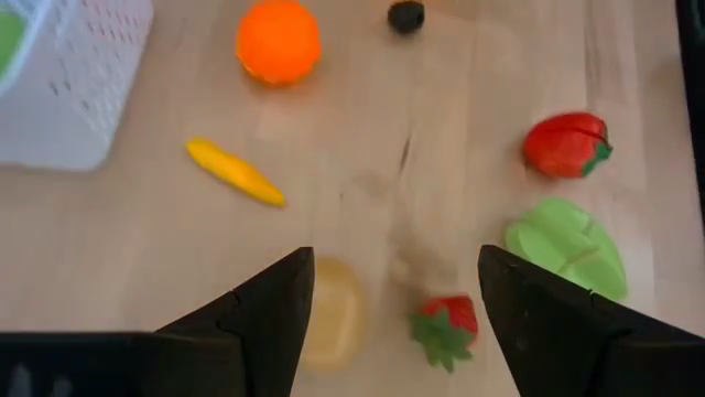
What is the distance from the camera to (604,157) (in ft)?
0.72

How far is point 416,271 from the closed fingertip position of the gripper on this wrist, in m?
0.11

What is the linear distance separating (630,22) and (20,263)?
47.1 centimetres

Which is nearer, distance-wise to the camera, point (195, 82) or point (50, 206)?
point (50, 206)

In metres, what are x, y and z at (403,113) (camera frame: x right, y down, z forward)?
(0.033, -0.061, 0.246)

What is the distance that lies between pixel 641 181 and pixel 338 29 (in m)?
0.25

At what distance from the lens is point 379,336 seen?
203mm

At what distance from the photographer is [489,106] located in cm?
25.9

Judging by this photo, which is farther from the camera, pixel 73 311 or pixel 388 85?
pixel 388 85

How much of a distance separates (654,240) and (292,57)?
279 millimetres

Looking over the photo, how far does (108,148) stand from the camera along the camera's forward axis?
0.20 metres

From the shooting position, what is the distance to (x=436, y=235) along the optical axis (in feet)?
0.74

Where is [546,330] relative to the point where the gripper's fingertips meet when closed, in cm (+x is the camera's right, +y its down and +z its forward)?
(2.6, 0.5, -4.3)

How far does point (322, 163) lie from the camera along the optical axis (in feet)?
0.74

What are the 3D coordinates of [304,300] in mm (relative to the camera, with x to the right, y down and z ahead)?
(-13, 25, 92)

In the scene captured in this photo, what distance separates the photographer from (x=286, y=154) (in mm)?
225

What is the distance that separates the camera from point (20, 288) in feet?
0.60

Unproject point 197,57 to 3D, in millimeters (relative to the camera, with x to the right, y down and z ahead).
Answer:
(-104, -95, 233)

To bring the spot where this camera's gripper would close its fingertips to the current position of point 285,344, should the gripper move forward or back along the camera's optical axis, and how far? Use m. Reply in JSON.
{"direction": "back", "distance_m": 0.031}

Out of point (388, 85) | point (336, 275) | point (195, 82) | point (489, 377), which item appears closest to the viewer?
point (336, 275)

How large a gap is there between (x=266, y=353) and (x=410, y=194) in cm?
17.5

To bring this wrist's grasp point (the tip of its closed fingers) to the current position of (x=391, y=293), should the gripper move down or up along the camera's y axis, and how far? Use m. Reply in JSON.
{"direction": "down", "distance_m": 0.035}

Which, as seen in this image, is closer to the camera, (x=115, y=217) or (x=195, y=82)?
(x=115, y=217)

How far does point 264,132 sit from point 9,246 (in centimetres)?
14.7

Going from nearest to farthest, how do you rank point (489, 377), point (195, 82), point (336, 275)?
point (336, 275), point (489, 377), point (195, 82)

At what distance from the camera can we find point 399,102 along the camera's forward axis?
0.815 ft

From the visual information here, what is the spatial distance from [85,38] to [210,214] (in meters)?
0.10
